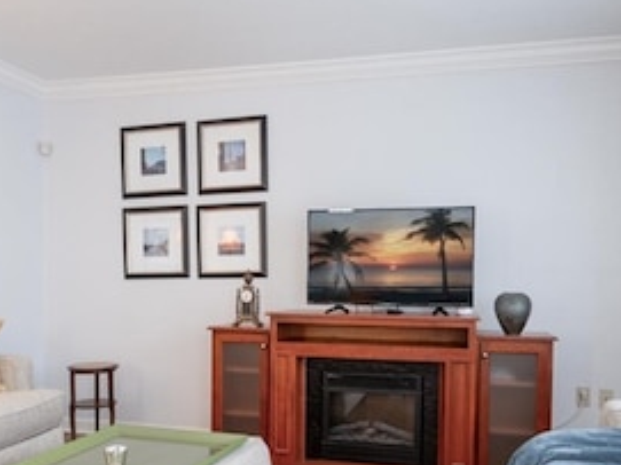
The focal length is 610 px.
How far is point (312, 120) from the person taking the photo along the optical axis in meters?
4.02

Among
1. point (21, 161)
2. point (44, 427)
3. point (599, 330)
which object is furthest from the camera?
point (21, 161)

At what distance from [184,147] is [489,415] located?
8.53 feet

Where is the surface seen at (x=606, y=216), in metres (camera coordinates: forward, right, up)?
(3.57, 1.73, 0.08)

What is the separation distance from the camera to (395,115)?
3.90 meters

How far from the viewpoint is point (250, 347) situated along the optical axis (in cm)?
363

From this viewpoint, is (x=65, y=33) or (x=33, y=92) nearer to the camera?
(x=65, y=33)

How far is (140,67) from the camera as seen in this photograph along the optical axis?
413 centimetres

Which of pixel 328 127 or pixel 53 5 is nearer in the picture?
pixel 53 5

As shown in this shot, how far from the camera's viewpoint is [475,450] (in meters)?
3.17

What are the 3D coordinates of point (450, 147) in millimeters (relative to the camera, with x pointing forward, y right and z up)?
(3798, 860, 503)

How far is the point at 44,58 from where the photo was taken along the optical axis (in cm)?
397

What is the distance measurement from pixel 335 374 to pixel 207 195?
5.08ft

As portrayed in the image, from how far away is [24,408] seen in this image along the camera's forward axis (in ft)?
9.19

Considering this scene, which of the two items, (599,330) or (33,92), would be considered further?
(33,92)

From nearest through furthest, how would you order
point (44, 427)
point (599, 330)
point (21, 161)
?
point (44, 427)
point (599, 330)
point (21, 161)

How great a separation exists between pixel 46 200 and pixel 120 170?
2.06 ft

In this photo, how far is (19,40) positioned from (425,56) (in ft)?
7.84

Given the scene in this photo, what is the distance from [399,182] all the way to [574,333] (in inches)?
54.6

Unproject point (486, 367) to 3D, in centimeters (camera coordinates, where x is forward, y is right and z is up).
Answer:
(326, 97, -75)

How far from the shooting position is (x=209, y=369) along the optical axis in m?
4.07

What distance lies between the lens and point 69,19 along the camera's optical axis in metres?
3.36

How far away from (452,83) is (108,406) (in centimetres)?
305
